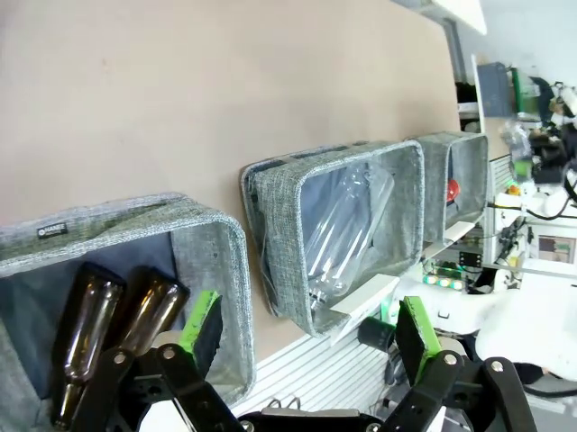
Measured in 3D, the distance from point column 96, row 121 to point column 342, row 236 is 15.7 inches.
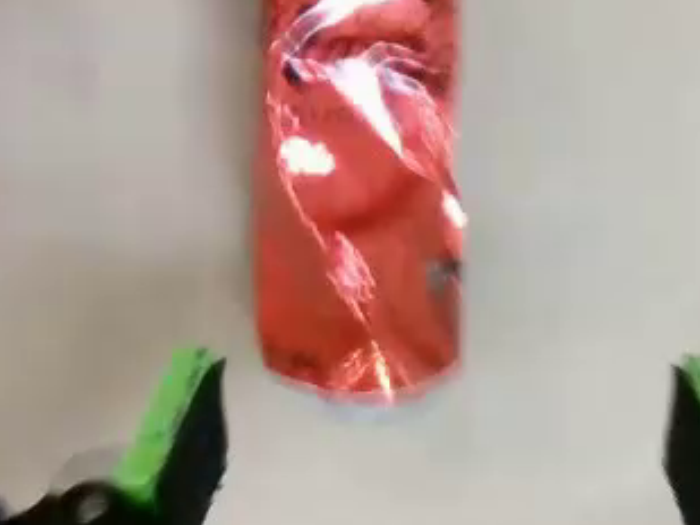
Measured in 3D, the distance from point column 383, row 204 to point column 146, row 521 is 3.9 inches.
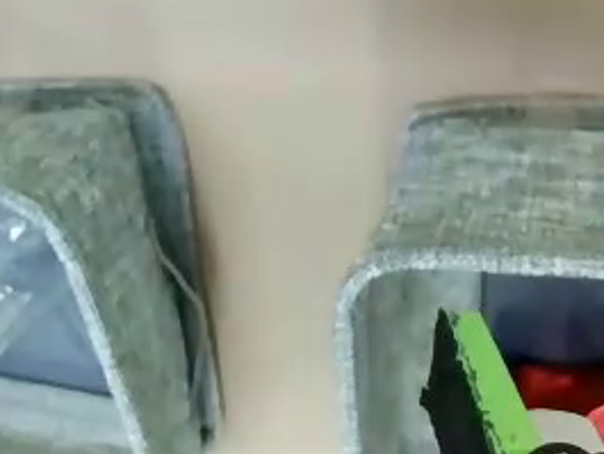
Measured in 3D, the distance from point column 598, row 74 to point column 311, row 17 is 4.1 inches.
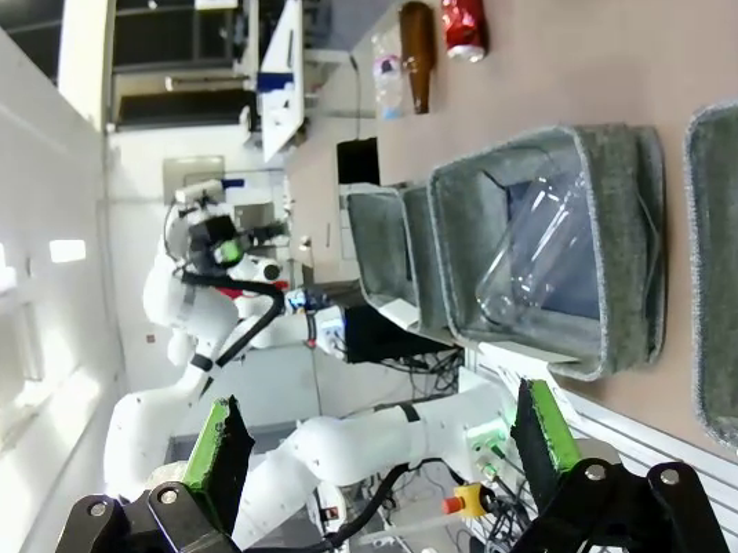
Measured in 3D, the distance from point column 39, row 520 to point column 157, row 117 is 156.4 inches.
